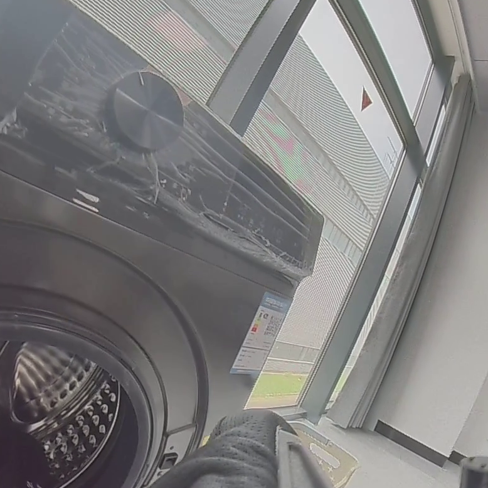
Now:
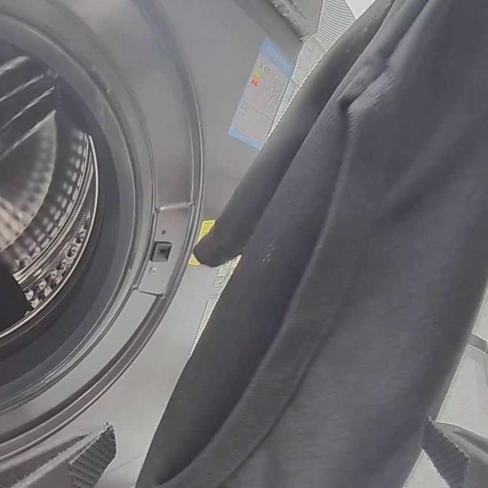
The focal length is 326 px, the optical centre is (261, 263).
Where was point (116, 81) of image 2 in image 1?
[139, 357]
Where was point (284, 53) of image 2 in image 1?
[282, 296]
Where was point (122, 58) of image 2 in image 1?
[144, 341]
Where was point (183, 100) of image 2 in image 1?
[193, 358]
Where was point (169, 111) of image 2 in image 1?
[181, 368]
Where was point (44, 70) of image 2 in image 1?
[84, 356]
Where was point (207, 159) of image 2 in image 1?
[211, 393]
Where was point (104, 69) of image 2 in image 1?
[130, 351]
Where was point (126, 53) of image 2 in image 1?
[148, 337]
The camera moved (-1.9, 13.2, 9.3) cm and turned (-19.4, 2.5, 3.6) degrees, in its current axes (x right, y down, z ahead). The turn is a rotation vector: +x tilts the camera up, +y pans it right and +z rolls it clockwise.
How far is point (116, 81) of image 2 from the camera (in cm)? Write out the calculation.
Match in image 1: (139, 357)
Lens distortion: too large to triangulate
Depth ≈ 21.4 cm
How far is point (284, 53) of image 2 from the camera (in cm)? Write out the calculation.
Match in image 1: (282, 296)
Lens distortion: too large to triangulate
Depth ≈ 32.2 cm
